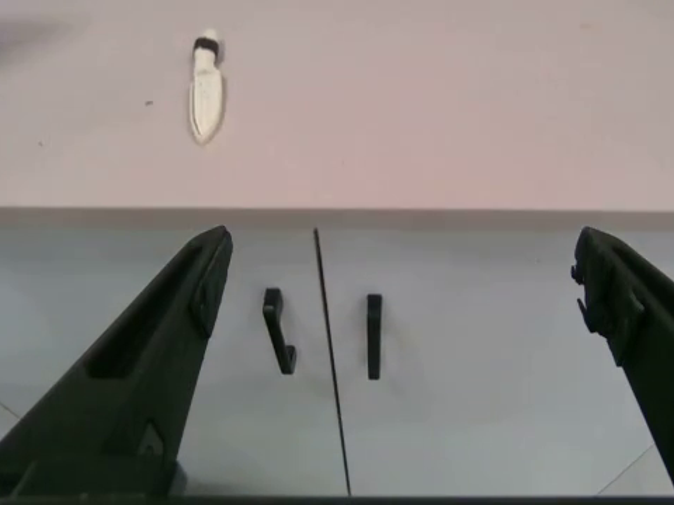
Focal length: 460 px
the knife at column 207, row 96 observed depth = 37.0 cm.
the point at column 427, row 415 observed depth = 52.7 cm.
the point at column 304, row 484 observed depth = 75.1 cm.
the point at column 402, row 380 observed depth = 47.0 cm.
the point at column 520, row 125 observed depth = 33.4 cm.
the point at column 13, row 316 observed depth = 42.1 cm.
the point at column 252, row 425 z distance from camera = 58.5 cm.
